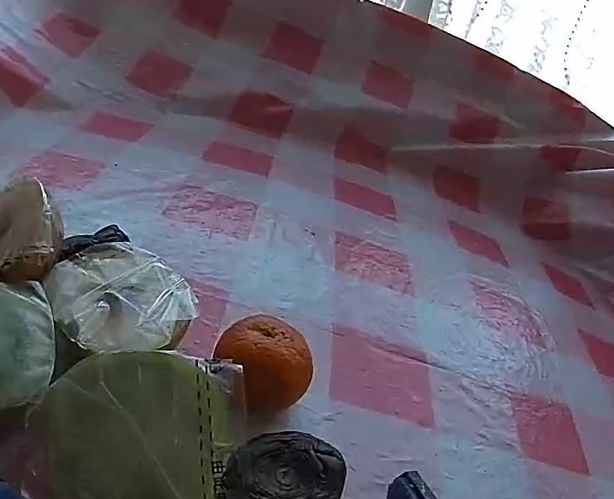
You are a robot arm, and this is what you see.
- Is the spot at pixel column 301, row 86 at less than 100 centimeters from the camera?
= yes
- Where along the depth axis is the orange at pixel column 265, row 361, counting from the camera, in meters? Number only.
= 0.189
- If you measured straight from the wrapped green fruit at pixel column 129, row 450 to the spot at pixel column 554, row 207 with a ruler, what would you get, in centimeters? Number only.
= 54.3
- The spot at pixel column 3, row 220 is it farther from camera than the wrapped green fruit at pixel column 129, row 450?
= yes
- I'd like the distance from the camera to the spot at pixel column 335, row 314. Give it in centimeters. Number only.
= 27.9
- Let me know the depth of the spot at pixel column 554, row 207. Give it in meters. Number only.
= 0.540
